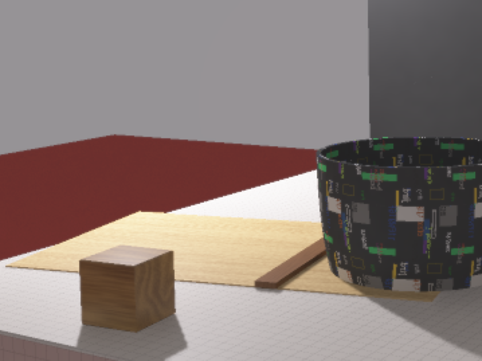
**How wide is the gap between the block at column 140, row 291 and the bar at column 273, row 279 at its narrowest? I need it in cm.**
8

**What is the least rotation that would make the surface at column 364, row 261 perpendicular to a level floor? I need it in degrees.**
9

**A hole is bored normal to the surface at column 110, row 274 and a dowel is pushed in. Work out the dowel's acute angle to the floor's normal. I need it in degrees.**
90

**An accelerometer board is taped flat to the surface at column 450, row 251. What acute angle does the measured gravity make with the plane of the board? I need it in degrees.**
8

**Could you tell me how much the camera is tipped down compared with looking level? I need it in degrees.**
10

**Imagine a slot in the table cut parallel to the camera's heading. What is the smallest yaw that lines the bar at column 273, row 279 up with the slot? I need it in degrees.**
26

